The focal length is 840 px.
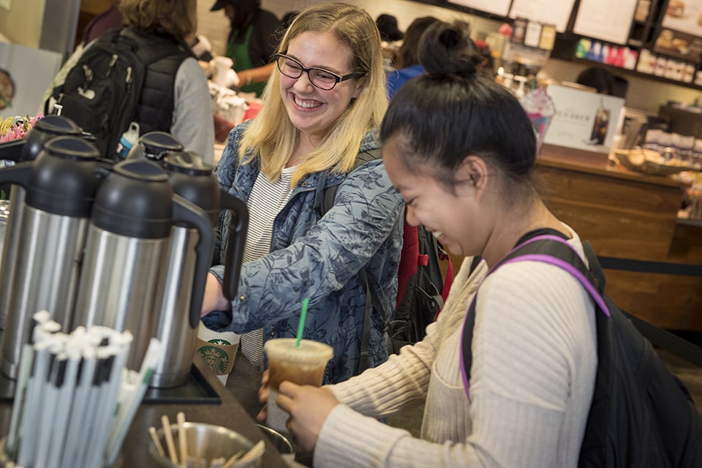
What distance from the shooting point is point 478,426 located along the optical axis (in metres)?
1.25

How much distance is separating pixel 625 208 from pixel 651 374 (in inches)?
184

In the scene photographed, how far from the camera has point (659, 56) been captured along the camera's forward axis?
301 inches

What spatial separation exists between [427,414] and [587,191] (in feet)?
14.6

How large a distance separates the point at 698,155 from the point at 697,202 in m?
0.88

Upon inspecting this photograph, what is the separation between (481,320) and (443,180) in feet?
0.83

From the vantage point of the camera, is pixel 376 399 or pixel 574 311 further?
pixel 376 399

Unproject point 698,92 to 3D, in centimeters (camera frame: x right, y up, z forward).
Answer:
(357, 145, 864)

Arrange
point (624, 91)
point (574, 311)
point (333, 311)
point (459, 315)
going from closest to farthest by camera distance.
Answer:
point (574, 311) → point (459, 315) → point (333, 311) → point (624, 91)

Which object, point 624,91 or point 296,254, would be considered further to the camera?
point 624,91

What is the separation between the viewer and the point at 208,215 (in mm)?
1330

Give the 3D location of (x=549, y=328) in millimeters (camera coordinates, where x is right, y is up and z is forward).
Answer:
(292, -139, 1239)

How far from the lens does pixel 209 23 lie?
6.91 metres

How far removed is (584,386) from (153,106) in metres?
2.73

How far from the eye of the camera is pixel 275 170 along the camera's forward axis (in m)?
2.13

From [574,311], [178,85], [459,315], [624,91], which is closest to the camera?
[574,311]

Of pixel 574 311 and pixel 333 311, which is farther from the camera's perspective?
pixel 333 311

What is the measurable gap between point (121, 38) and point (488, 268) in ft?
8.46

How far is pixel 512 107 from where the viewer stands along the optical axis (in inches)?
54.8

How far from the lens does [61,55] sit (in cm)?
475

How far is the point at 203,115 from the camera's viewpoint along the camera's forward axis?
371cm

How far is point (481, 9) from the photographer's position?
6895 millimetres

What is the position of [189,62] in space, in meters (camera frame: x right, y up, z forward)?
(-0.70, 0.74, 3.65)
